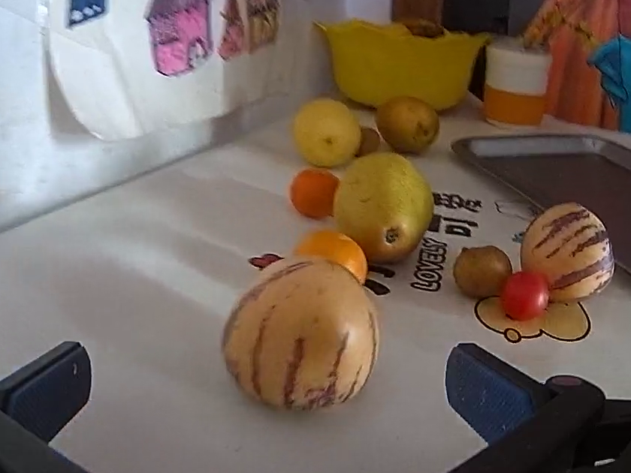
The answer for where the orange at (311, 191) is vertically in the image relative to the yellow bowl at (378, 63) is down.
Sliding the yellow bowl at (378, 63) over to the striped melon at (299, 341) would move it in the image in this vertical direction: down.
Pushing the striped melon to the orange at (311, 191) moves it, in depth from the camera, farther
Camera depth of the striped melon relative to the yellow bowl at (378, 63): closer.
